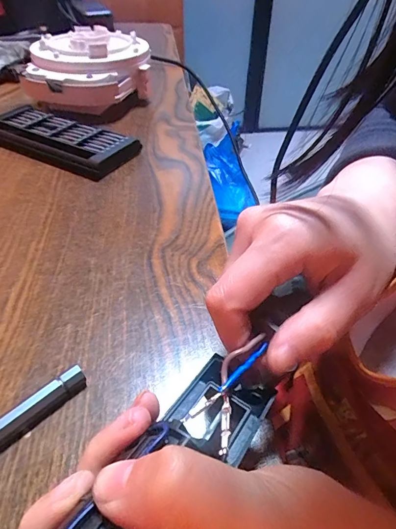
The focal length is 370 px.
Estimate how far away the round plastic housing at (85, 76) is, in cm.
46.1
